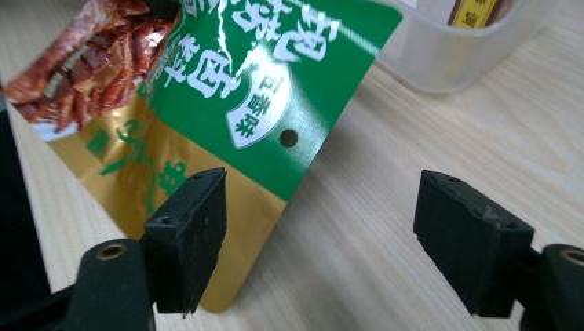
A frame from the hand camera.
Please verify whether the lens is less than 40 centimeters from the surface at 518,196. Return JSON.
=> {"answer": true}
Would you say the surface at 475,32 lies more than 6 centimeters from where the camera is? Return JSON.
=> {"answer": true}
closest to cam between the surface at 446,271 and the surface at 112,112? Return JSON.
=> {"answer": "surface at 446,271"}
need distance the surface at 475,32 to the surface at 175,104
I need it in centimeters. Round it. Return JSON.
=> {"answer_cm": 14}
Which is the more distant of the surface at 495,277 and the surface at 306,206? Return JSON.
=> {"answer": "surface at 306,206"}
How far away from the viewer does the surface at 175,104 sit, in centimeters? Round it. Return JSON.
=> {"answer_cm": 14}
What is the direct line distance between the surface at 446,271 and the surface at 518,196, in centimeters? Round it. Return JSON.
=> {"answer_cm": 10}
